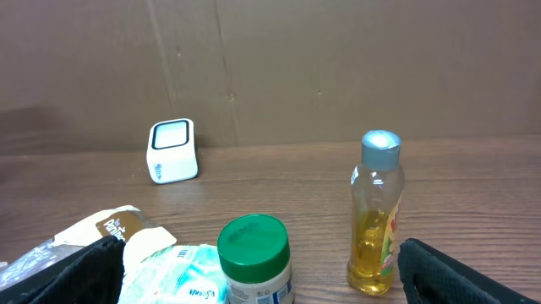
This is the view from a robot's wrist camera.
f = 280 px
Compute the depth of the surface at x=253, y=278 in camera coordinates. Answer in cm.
23
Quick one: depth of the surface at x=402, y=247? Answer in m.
0.09
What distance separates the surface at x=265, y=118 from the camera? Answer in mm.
618
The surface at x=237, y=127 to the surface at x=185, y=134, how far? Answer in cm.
13
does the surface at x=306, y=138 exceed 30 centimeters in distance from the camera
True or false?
true
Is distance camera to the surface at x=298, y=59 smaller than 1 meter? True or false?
true
